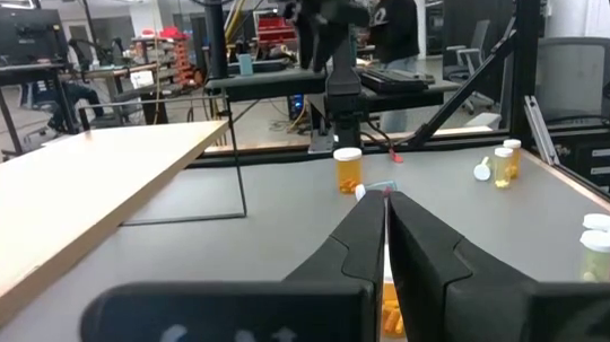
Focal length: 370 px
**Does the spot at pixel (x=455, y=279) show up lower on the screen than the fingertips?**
Yes.

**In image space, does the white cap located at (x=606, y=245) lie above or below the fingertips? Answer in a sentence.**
In the image, the white cap located at (x=606, y=245) is below the fingertips.

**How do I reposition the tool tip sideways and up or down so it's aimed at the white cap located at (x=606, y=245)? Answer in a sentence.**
Move the gripper 21.6 centimeters right and 14.2 centimeters down.

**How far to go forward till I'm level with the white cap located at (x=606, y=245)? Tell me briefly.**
Something like 17.7 centimeters.

